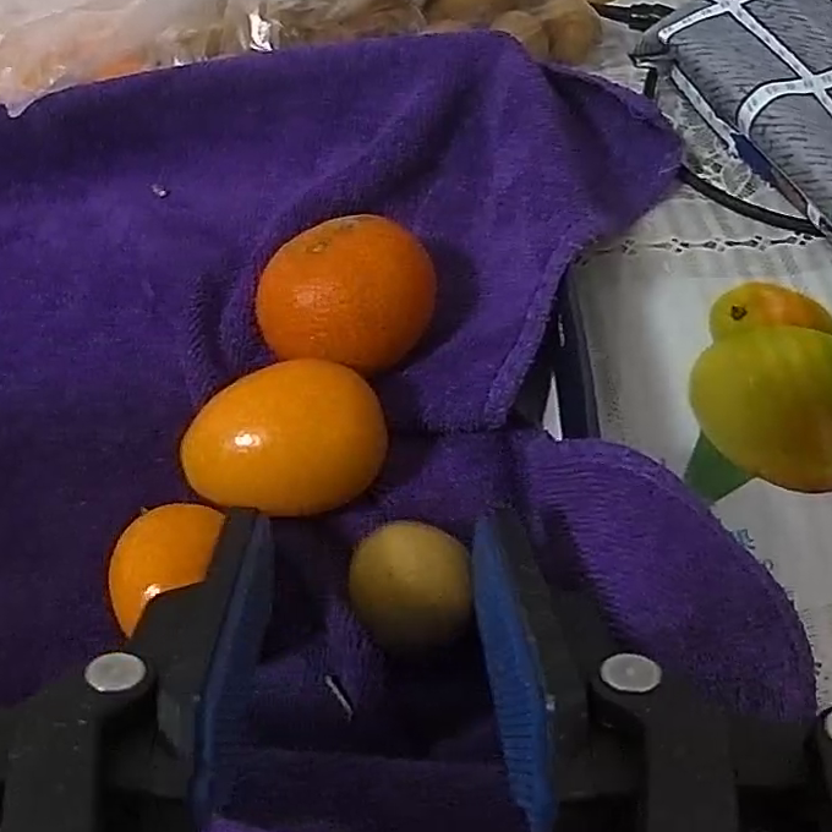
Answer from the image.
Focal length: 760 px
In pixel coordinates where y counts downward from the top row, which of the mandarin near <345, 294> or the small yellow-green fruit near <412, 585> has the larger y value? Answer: The small yellow-green fruit
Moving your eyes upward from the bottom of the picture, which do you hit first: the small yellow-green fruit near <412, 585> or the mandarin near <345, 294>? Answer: The small yellow-green fruit
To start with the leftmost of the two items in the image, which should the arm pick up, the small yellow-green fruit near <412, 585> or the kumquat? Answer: The kumquat
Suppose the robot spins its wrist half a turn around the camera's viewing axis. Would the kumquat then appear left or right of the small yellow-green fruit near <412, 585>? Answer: Right
